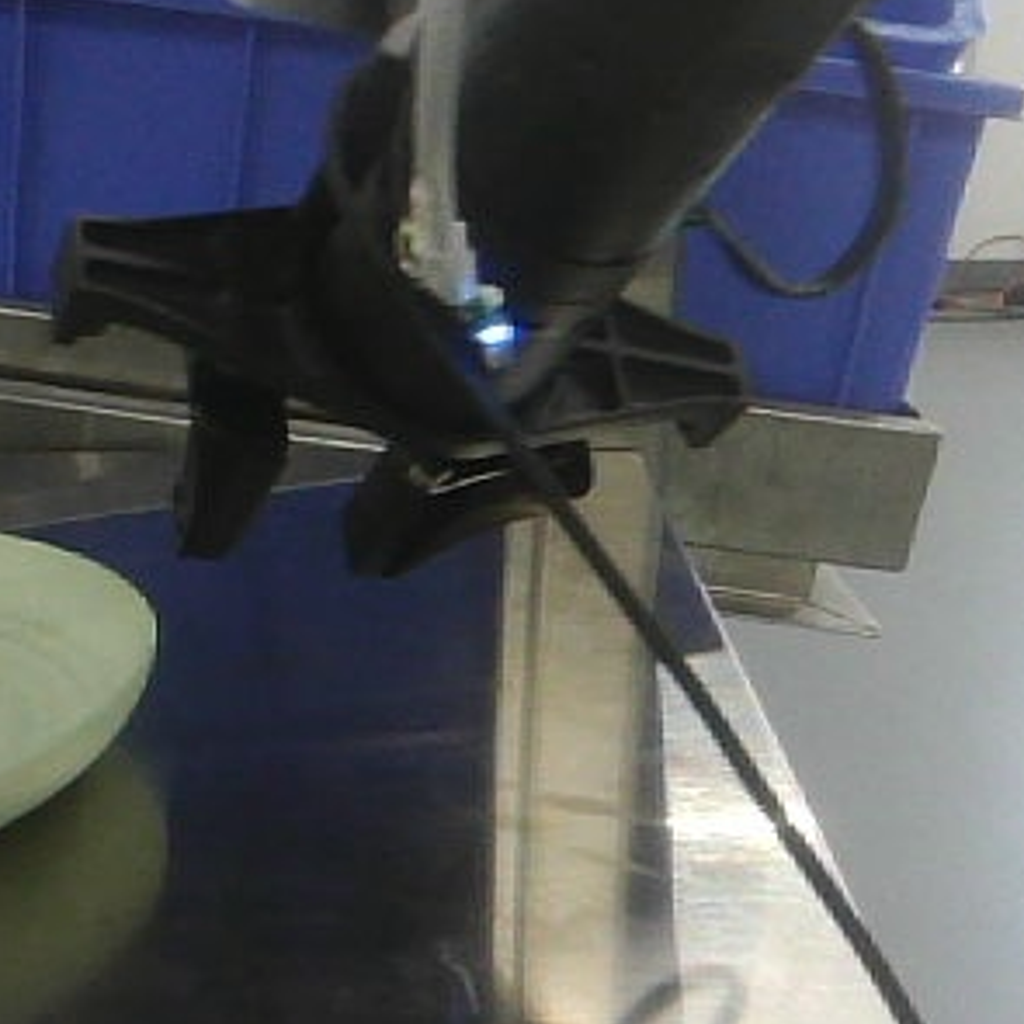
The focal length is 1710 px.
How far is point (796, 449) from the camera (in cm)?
77.8
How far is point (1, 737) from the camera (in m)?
0.455
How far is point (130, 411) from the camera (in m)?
0.780
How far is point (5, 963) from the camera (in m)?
0.393
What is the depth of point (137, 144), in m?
0.781
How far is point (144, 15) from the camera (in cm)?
75.1
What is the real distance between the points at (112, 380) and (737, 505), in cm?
29.3
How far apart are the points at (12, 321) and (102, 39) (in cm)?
13.0
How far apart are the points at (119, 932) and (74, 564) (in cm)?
13.6
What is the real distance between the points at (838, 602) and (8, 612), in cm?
48.6
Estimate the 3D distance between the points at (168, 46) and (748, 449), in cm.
31.8
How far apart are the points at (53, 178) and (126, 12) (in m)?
0.080
